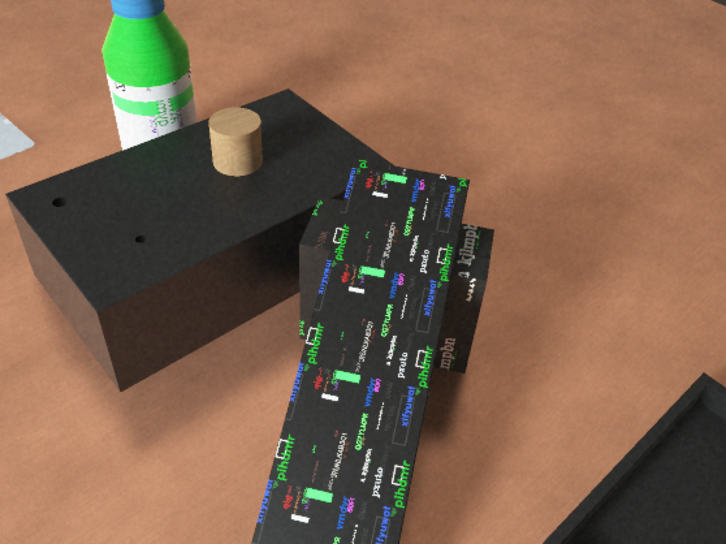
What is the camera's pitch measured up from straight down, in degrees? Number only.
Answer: 45
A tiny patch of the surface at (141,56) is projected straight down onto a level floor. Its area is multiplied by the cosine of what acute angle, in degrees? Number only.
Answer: 64
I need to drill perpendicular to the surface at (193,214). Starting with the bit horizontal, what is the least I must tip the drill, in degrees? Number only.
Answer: 90
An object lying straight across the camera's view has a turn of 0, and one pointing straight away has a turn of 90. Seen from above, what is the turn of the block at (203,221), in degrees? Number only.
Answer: 41
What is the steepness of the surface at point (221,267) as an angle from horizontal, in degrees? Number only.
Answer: 90
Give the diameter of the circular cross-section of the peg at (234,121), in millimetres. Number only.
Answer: 28
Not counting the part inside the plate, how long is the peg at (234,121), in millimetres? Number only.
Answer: 27
